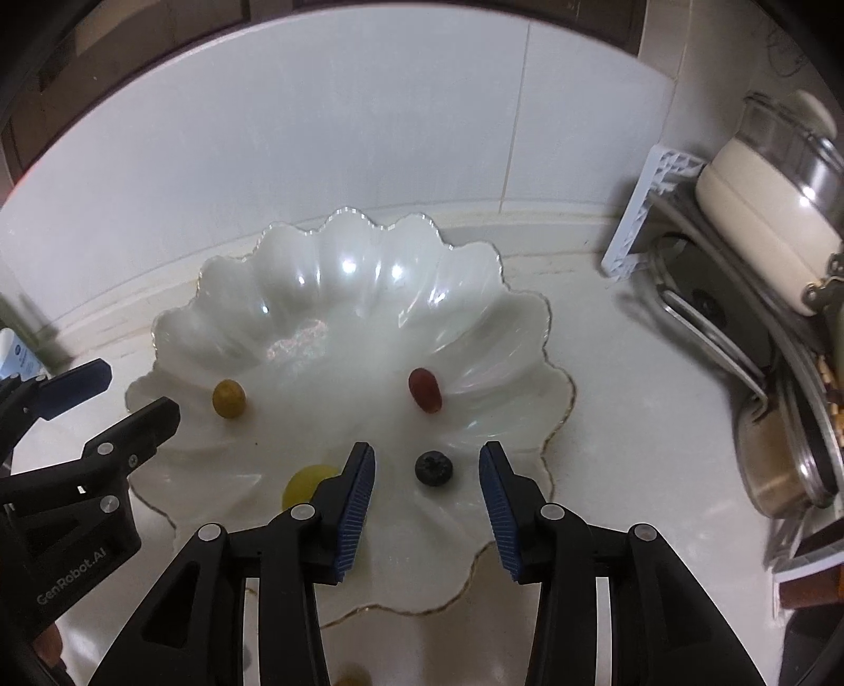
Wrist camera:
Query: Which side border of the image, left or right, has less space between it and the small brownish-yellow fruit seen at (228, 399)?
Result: Left.
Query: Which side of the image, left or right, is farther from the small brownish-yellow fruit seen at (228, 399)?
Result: Right.
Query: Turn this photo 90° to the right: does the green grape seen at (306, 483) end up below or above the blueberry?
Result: Above.
